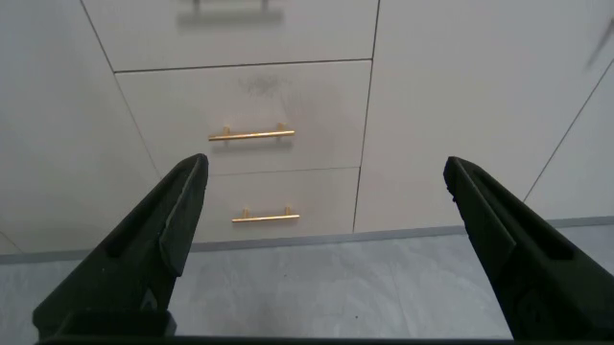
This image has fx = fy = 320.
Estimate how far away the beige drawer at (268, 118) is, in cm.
58.9
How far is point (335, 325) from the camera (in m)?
0.718
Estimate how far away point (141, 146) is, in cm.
59.9
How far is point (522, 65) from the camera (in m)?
0.549
